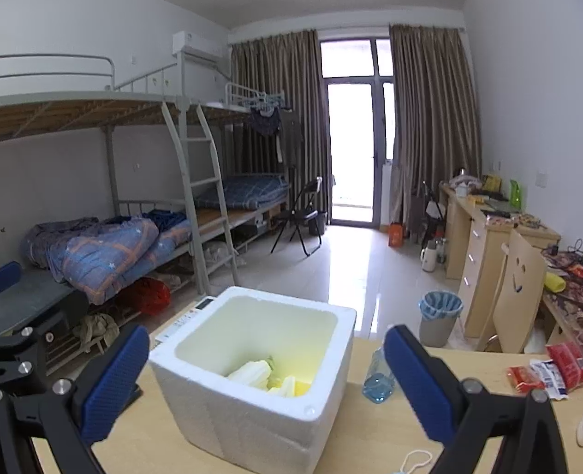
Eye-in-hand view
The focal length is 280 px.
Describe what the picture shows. A gripper with blue pads faces a white open box on a table in a dorm-like room with metal bunk beds, desks and a curtained glass door.
What's the distance to pixel (312, 89) from the camera position (meters)? 3.36 m
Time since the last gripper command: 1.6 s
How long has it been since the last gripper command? 1.6 s
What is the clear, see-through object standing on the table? A clear bottle
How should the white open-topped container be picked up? Keep it upright and lift it gently with even support so that nothing inside spills out.
